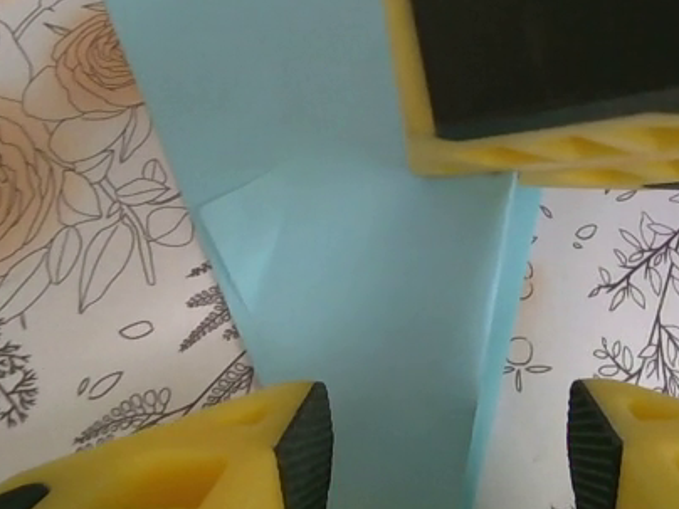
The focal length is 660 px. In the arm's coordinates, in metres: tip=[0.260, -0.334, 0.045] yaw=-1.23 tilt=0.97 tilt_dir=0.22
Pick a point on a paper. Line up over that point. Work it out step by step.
Paper: pixel (266, 17)
Going straight down, the gripper lands at: (424, 434)
Offset right in the image ~ -0.038 m
Offset up in the image ~ 0.087 m
Image right, in the arm's axes = (cos(yaw), sin(yaw)) = (cos(-1.23), sin(-1.23)) = (0.334, -0.942)
Image up, in the arm's axes = (-sin(yaw), cos(yaw)) = (0.942, 0.334)
Move = offset right * image right + offset up * image up = -0.038 * (0.334, -0.942) + 0.087 * (0.942, 0.334) = (0.069, 0.065) m
Goal = tip + move = (0.260, -0.334) + (0.069, 0.065) = (0.329, -0.269) m
Distance to move = sqrt(0.069**2 + 0.065**2) = 0.095 m
Lined up to begin with (within 0.02 m)? 0.095 >= 0.02, so no
